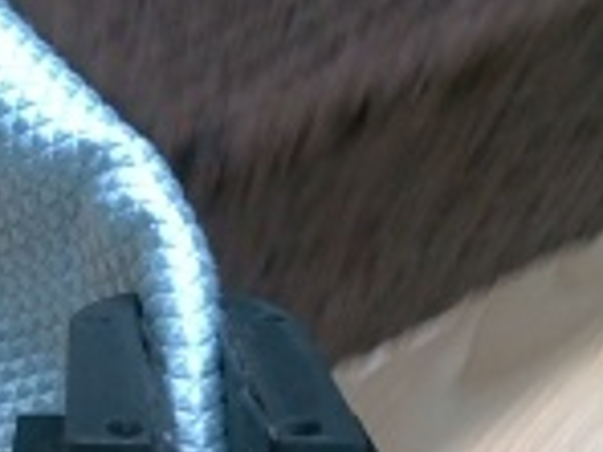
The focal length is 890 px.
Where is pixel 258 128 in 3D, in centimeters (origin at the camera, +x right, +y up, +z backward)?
(-0.6, 1.2, -11.2)

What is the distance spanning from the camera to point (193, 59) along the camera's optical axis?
31.5cm

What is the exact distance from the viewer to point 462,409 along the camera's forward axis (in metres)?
0.256

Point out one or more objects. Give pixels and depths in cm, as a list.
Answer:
- basket wall (490, 54): 15.6 cm

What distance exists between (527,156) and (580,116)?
1.6 centimetres

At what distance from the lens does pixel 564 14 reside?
166 mm

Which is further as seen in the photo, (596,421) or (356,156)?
(596,421)

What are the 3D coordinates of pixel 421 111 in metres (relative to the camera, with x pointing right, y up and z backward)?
(0.018, 0.018, -0.155)

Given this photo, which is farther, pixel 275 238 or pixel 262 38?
pixel 262 38

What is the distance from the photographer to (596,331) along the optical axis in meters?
0.290

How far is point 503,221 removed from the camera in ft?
0.772

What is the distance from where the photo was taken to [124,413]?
0.078 meters

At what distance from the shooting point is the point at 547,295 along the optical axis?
11.56 inches

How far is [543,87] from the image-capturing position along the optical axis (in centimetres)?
18.6

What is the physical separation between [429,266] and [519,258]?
0.203 ft

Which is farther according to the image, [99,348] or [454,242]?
[454,242]

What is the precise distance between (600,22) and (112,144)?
110 mm
